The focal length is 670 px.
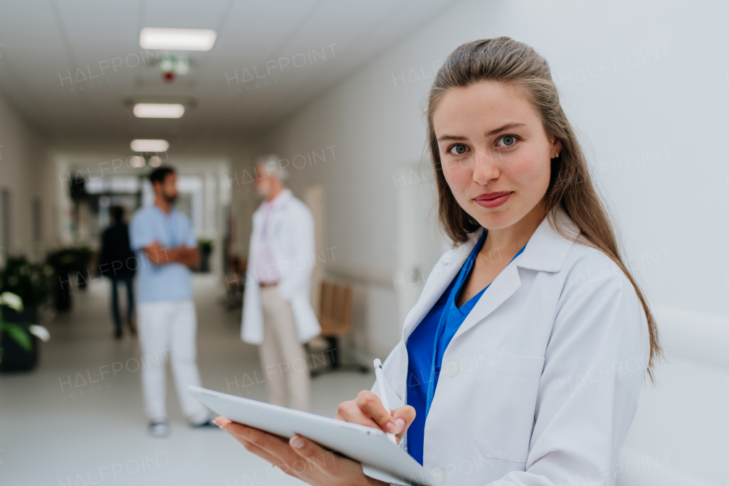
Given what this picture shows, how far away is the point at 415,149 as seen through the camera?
555 centimetres

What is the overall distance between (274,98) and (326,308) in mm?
2962

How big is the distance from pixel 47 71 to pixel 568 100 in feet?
18.8

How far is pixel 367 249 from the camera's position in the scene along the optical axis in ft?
23.5

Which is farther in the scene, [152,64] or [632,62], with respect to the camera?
[152,64]

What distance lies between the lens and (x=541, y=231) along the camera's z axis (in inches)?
43.1

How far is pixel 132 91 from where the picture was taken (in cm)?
831

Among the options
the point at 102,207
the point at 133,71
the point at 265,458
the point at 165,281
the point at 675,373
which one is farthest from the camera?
the point at 102,207

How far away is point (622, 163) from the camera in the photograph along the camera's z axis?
3.31 metres

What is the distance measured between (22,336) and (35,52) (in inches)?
141

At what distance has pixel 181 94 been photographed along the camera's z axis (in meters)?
8.46

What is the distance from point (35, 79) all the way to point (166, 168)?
12.3 ft

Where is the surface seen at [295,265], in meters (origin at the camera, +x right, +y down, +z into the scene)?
(-0.46, 0.15, 4.50)

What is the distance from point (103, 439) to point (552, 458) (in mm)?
4433

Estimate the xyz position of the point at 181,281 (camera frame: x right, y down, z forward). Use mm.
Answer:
(-1275, 270, 4720)

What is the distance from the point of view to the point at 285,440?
990mm

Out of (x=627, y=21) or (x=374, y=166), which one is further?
(x=374, y=166)

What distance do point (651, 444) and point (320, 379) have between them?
3.63 meters

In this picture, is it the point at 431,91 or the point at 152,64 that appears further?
the point at 152,64

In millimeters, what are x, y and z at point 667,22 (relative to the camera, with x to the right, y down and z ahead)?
(1355, -989, 2927)

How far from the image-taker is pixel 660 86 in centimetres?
300

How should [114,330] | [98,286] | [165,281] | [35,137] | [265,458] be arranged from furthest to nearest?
[98,286] > [35,137] > [114,330] > [165,281] > [265,458]

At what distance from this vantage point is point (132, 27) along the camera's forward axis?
5.52 m
